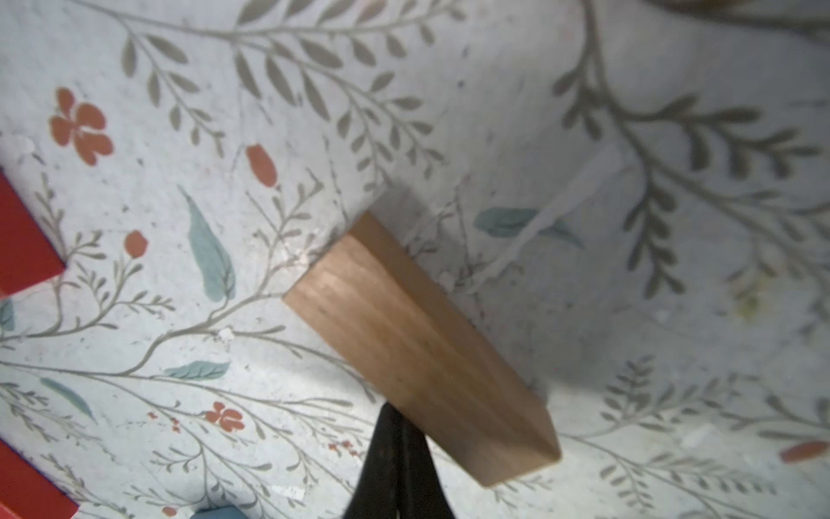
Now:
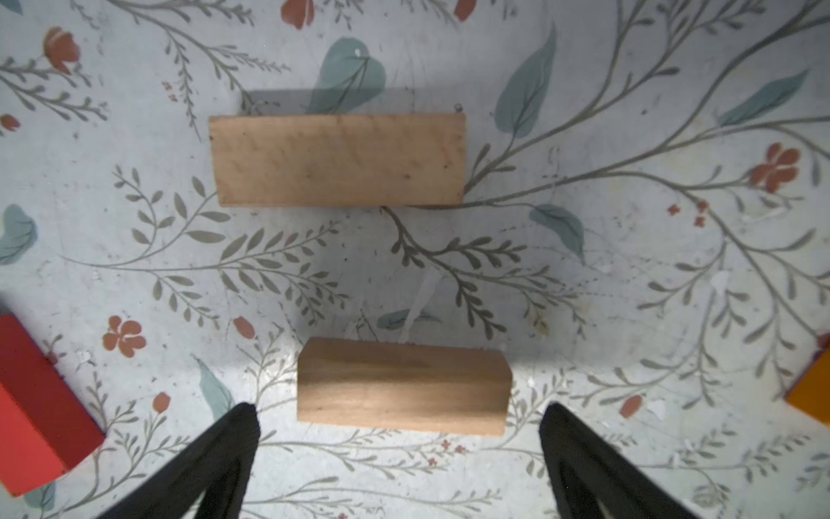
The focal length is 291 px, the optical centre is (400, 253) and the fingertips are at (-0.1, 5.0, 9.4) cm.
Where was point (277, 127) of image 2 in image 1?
out of view
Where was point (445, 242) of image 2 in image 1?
[664, 98]
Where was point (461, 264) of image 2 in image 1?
[670, 154]
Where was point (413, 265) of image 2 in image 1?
[582, 131]
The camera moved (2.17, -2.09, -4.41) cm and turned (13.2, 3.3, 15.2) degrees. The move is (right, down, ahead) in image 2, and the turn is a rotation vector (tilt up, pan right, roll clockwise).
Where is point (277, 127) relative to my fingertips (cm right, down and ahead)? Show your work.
Match in image 1: out of view, so can't triangulate
Depth ≈ 8.4 cm
Right of the camera ≈ -3.5 cm
Down from the camera ≈ -3.4 cm
From the fingertips = (right, down, depth) - fingertips = (-3.5, -3.4, 8.4) - (-0.1, 5.0, 9.4) = (-3.4, -8.4, -1.0) cm
Between the fingers? no
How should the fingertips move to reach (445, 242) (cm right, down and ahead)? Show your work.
Match in image 1: (664, 98)
Lens distortion: small
Without the rotation = (664, 98) rotated by (-13.2, -3.3, -15.2) degrees = (576, 129)
Disparity in x = 576 - 445 = 131 px
Pixels from centre = 576 - 400 = 176 px
Depth = (focal length · move right - pixels from centre · move ahead) / disparity = (291 · 2.17 - 176 · (-4.41)) / 131 = (631.47 - (-776.16)) / 131 = 1407.63 / 131 = 10.7 cm
Right of the camera = (x - centre x) · depth / focal length = (445 - 400) · 10.7 / 291 = 1.7 cm
Down from the camera = (y - centre y) · depth / focal length = (242 - 253) · 10.7 / 291 = -0.4 cm
From the fingertips = (right, down, depth) - fingertips = (1.7, -0.4, 10.7) - (-0.1, 5.0, 9.4) = (1.8, -5.4, 1.3) cm
Between the fingers? no
